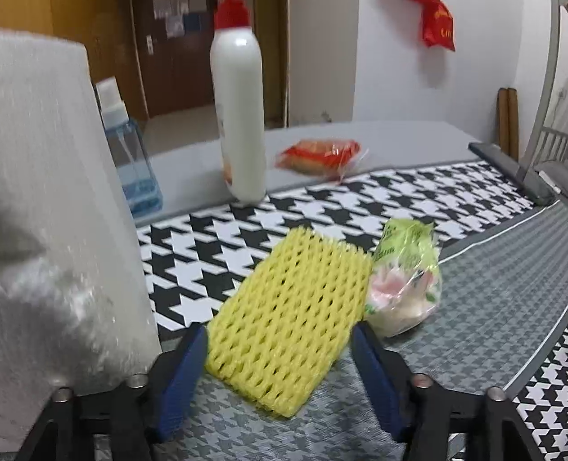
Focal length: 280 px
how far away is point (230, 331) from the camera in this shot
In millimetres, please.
131 millimetres
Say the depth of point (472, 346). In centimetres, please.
13.0 centimetres
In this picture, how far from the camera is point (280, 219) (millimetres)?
223 millimetres
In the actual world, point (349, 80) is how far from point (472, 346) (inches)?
51.9 inches
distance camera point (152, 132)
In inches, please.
104.8 inches
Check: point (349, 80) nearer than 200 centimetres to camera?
Yes
